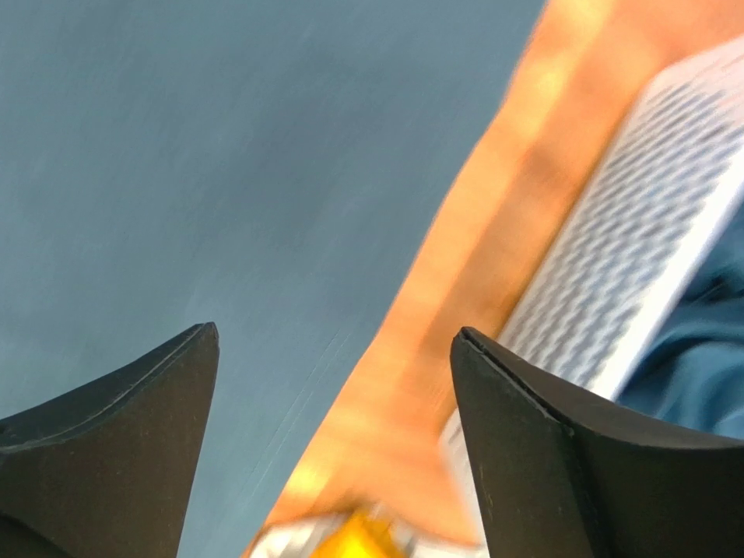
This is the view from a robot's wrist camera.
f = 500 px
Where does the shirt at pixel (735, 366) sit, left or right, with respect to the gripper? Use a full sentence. Aligning the TCP with the shirt at pixel (735, 366) requires a shift to the right.
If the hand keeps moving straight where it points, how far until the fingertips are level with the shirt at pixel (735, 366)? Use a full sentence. In the pointing direction, the distance still to close between the jaws and the shirt at pixel (735, 366) is 60mm.
